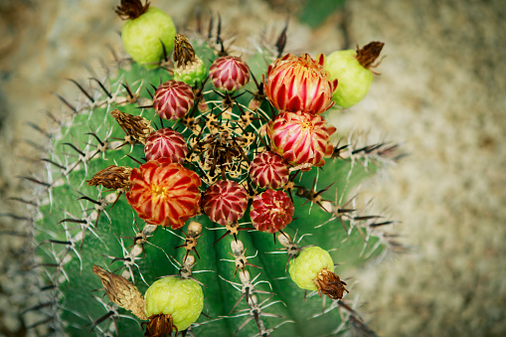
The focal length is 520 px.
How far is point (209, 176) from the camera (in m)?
0.23
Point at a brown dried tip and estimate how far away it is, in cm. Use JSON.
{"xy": [121, 292], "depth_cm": 20.3}
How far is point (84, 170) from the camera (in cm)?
24.9
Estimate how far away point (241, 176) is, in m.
0.24
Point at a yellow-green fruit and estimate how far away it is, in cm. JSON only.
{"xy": [148, 36], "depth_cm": 24.0}
